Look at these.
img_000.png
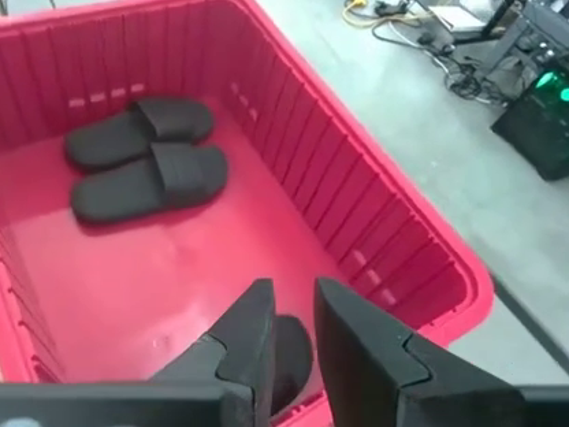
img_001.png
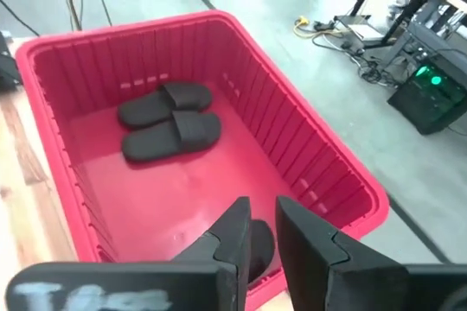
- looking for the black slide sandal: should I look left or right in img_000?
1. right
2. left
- 2. left
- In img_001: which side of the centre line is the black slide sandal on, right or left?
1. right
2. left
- 2. left
